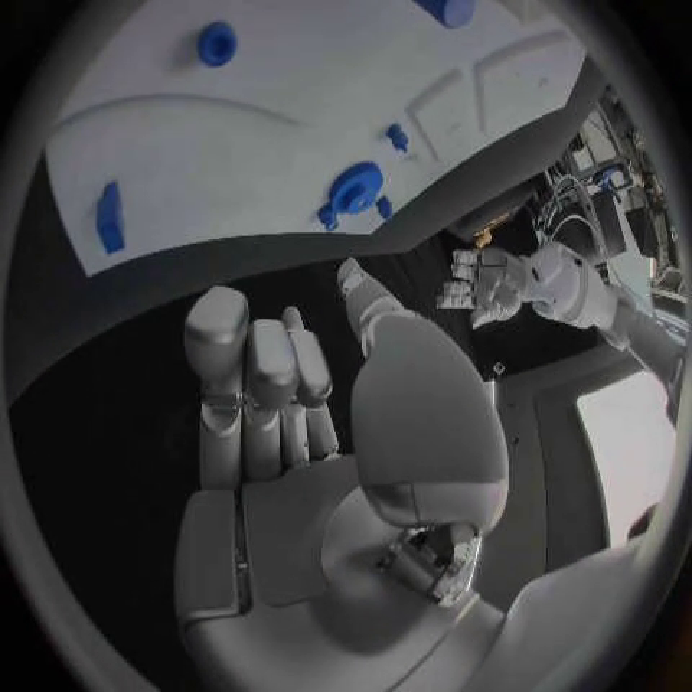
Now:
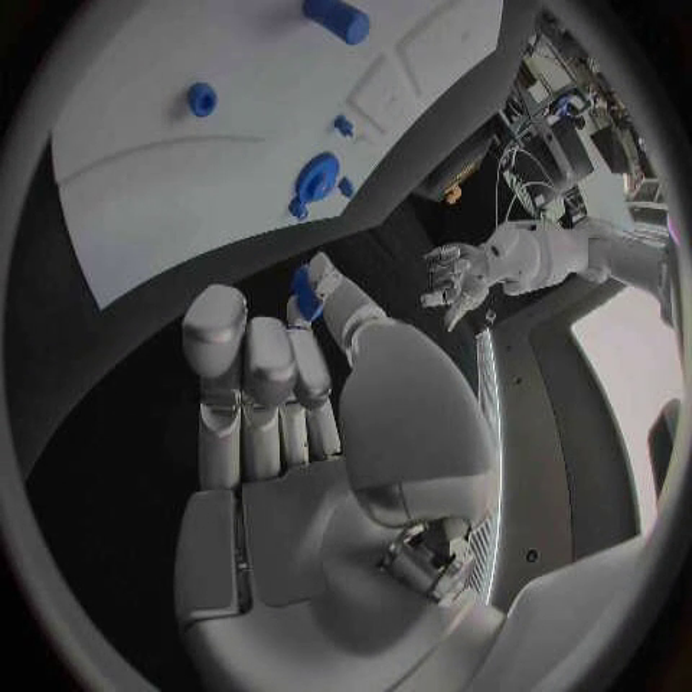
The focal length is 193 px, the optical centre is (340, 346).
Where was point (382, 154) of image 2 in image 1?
[429, 182]
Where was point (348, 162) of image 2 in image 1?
[392, 180]
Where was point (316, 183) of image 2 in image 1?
[353, 195]
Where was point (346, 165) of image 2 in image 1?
[390, 182]
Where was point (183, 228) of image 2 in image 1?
[187, 209]
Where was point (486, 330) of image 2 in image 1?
[492, 382]
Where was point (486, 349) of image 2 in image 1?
[489, 401]
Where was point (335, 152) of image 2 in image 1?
[380, 165]
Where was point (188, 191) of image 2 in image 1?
[194, 165]
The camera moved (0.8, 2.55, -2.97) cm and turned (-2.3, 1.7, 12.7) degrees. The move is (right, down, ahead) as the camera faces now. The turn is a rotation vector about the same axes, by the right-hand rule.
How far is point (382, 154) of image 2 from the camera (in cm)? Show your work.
In image 1: (429, 182)
Lens distortion: too large to triangulate
Estimated depth ≈ 25.5 cm
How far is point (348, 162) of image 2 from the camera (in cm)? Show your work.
In image 1: (392, 180)
Lens distortion: too large to triangulate
Estimated depth ≈ 22.0 cm
